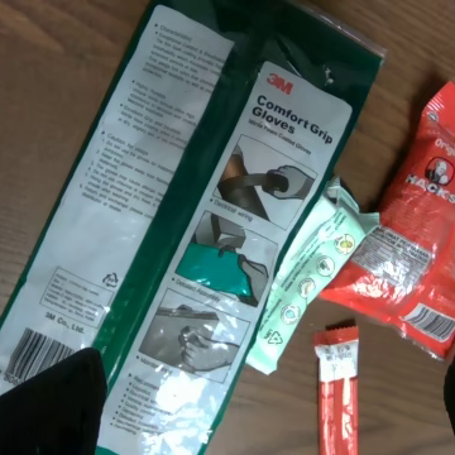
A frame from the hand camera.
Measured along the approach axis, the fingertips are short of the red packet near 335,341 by 0.15 metres.
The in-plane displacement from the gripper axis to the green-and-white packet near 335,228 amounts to 0.04 metres right and 0.04 metres down.
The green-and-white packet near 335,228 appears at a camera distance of 0.26 metres.
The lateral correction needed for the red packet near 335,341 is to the right.
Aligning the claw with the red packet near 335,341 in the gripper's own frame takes 0.04 metres right and 0.12 metres down.
